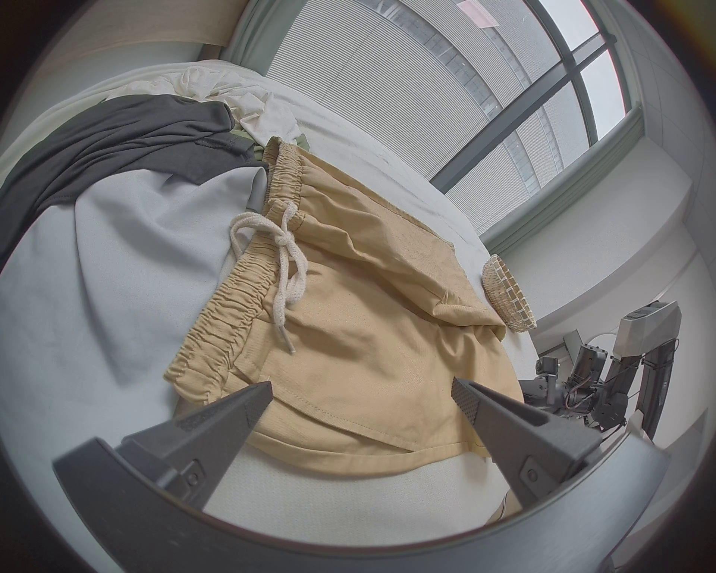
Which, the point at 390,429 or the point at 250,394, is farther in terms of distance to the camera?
the point at 390,429

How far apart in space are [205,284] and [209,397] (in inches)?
2.87

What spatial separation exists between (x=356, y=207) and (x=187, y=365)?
185 mm

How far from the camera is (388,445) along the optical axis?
122 mm

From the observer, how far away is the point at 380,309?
0.200m

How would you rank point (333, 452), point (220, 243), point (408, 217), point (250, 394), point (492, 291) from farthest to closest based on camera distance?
point (492, 291), point (408, 217), point (220, 243), point (333, 452), point (250, 394)

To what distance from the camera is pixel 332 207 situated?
0.176 m

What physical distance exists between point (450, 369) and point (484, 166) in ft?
5.114

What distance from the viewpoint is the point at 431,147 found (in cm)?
109.5

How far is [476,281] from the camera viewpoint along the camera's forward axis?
50.1cm

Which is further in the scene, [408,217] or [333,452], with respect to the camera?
[408,217]

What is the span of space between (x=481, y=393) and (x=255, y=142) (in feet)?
1.095

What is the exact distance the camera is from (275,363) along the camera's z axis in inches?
4.42

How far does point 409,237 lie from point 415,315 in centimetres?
18.8

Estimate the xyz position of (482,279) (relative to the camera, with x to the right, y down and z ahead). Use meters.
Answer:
(0.388, -0.023, 0.534)

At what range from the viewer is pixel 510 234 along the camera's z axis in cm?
147.8

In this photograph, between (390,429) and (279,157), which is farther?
(279,157)

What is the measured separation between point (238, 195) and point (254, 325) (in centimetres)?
11.9

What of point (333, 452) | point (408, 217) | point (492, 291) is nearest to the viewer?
point (333, 452)

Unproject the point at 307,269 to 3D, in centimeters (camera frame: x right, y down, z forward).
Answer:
(-4.1, -1.4, 15.2)

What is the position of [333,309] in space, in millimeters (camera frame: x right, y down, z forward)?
(-19, 19, 157)

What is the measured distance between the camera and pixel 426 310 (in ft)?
0.744

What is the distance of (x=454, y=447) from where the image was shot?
0.161 meters
